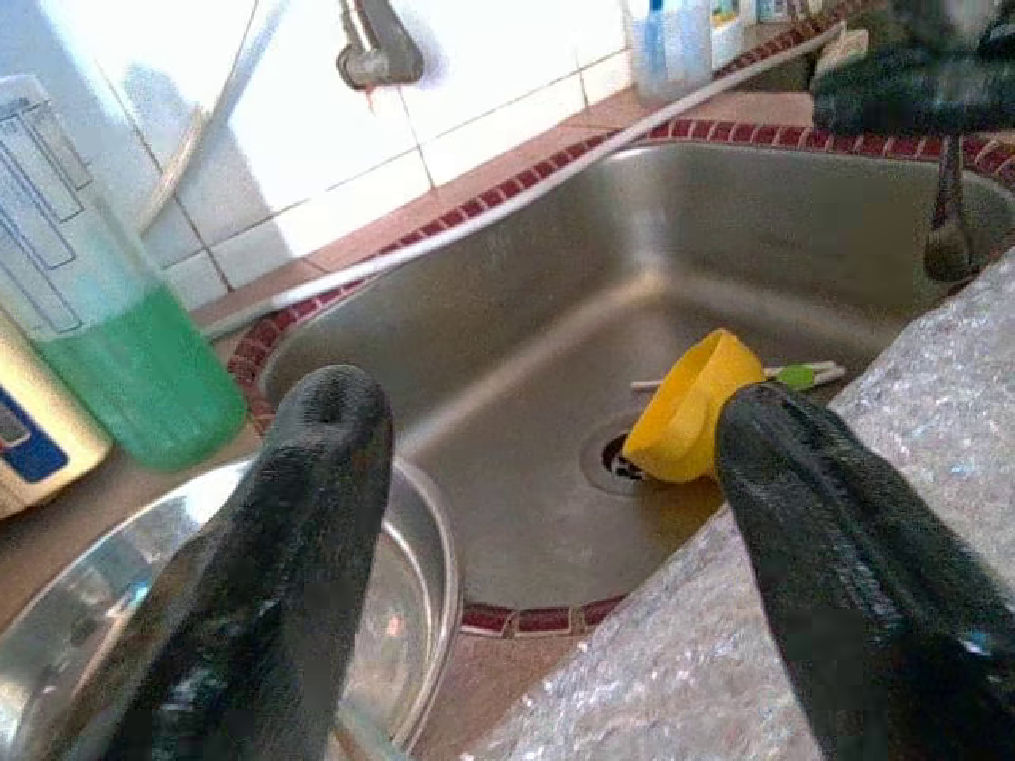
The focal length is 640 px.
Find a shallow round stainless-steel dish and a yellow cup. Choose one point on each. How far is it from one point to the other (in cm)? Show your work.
Shallow round stainless-steel dish: at (65, 630), depth ~ 21.8 cm
Yellow cup: at (671, 443), depth ~ 39.2 cm
Offset across the image ~ 25.5 cm
Depth offset = 39.2 - 21.8 = 17.4 cm
Distance = sqrt(offset across the image**2 + depth offset**2) = sqrt(25.5**2 + 17.4**2) = 30.9 cm
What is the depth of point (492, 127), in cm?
57.8
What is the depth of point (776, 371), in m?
0.484
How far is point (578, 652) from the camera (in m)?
0.174
